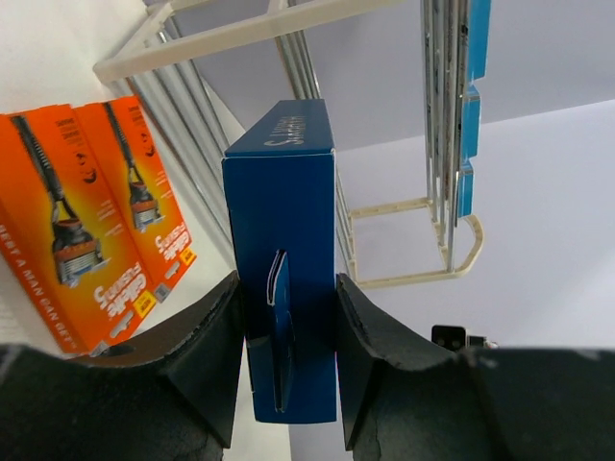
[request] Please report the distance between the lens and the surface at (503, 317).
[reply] About 79.0 cm
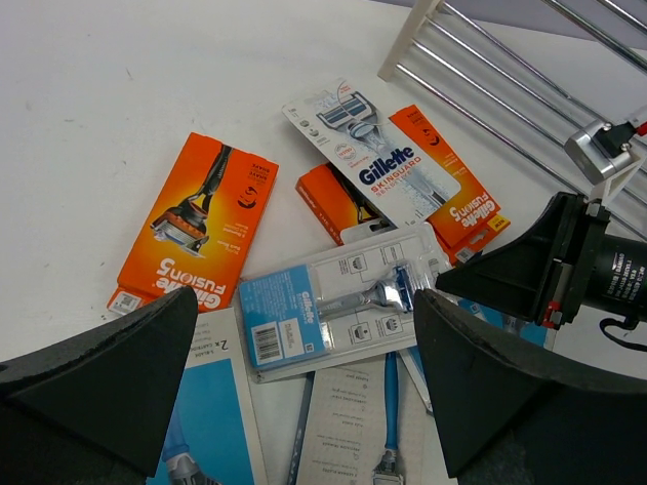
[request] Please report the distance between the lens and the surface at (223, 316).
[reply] About 33.3 cm
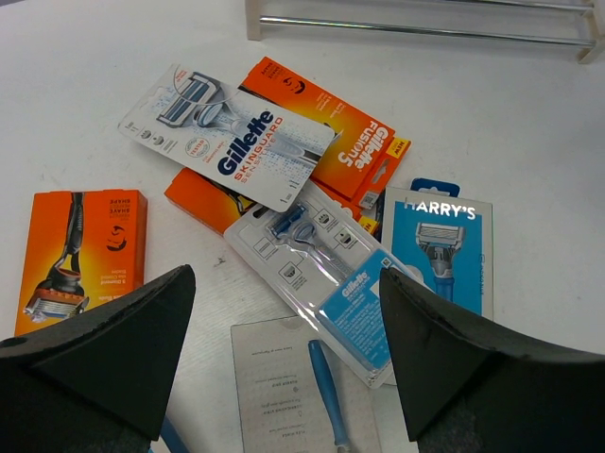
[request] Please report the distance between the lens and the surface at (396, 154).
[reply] About 40.5 cm
